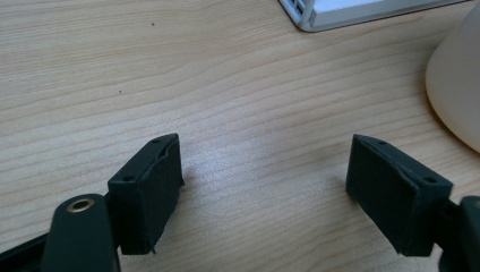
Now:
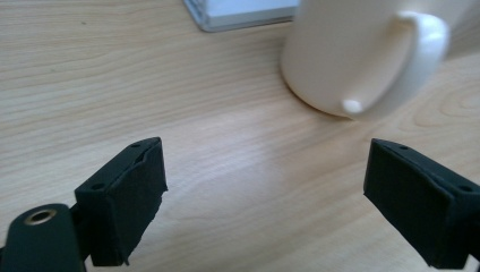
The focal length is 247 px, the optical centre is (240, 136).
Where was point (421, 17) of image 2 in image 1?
out of view
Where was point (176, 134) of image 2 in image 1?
[283, 195]
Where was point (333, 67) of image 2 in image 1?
out of view
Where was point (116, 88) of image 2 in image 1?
[197, 119]
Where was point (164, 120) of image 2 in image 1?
[265, 172]
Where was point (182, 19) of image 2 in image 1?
[272, 14]
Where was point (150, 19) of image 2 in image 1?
[231, 16]
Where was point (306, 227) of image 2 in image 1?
out of view
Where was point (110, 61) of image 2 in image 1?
[187, 78]
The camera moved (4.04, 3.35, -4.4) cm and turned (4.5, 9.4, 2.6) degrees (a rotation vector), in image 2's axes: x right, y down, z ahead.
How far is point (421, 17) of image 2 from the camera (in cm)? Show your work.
Same point in image 1: out of view, so can't triangulate
Depth by eye ≈ 9.3 cm
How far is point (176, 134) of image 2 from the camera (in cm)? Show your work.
Same point in image 1: (283, 195)
Lens distortion: small
Corrected for the turn = (283, 195) rotated by (-4.5, -9.4, -2.6) degrees = (246, 214)
Disparity in y = 214 − 134 = 80 px
Pixels from centre = 214 − 136 = 78 px
Depth = (focal length × move down − pixels from centre × move ahead) / disparity = (247 × 3.35 − 78 × (-4.4)) / 80 = (827.45 − (-343.2)) / 80 = 1170.65 / 80 = 14.6 cm
